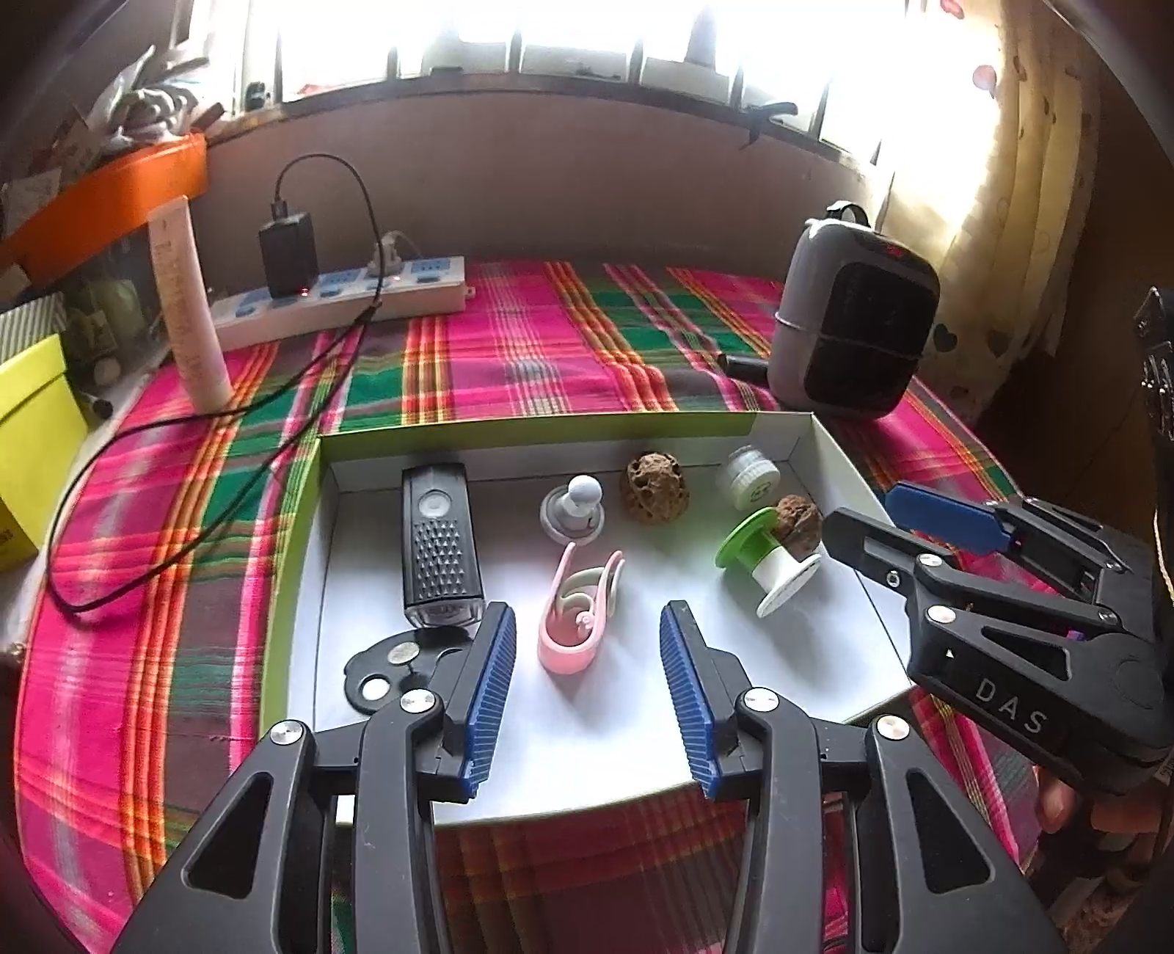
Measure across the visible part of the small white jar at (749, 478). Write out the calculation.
Physical size ≈ 2.7 cm
Endpoints: (728, 502), (768, 458)
Size in pixels = √((768 - 728)² + (502 - 458)²) = 59 px
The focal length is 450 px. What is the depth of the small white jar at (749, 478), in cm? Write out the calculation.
Distance from the camera = focal length × physical size / size in pixels = 450 × 2.7 / 59 = 20.6 cm
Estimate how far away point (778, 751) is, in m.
0.063
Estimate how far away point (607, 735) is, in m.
0.134
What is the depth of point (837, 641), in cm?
16.5
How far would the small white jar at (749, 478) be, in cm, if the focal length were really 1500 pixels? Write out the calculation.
Distance from the camera = focal length × physical size / size in pixels = 1500 × 2.7 / 59 = 68.6 cm
